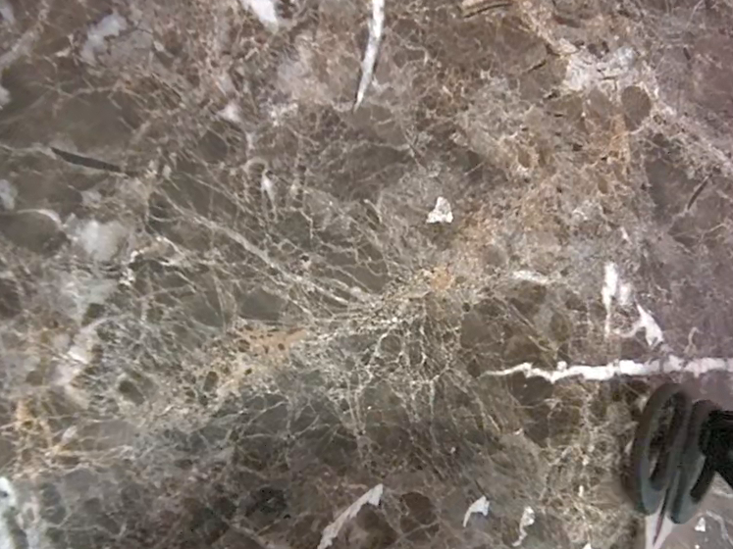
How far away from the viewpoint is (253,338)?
0.656 ft

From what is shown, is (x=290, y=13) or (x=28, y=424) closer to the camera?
(x=28, y=424)

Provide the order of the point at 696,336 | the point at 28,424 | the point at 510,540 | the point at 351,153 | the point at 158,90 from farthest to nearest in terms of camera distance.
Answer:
the point at 696,336 → the point at 510,540 → the point at 351,153 → the point at 158,90 → the point at 28,424

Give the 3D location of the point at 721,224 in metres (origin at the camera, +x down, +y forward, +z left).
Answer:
(-0.019, 0.301, -0.158)

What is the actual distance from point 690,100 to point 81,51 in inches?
9.38

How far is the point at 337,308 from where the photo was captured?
0.213m

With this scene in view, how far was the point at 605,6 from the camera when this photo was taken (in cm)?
27.1

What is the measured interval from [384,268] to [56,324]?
10.0 centimetres

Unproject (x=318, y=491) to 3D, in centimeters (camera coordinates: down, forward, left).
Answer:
(6.7, 20.7, 1.6)

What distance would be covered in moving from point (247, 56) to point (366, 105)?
0.040m

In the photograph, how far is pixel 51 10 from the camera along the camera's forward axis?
180 mm

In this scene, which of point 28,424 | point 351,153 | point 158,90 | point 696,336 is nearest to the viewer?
point 28,424

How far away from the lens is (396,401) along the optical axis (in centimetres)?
22.2

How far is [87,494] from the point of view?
6.91 inches

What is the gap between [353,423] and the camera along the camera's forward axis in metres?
0.213

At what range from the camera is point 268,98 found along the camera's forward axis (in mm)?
206

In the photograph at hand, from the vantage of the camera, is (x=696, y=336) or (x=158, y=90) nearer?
(x=158, y=90)

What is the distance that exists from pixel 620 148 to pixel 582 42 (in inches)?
1.60

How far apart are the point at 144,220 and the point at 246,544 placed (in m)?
0.095

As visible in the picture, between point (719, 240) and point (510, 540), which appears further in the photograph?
point (719, 240)

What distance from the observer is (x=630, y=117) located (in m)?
0.276

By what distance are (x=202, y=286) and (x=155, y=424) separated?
0.039 meters

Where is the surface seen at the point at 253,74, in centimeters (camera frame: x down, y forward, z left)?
(-5.4, 20.4, 3.3)
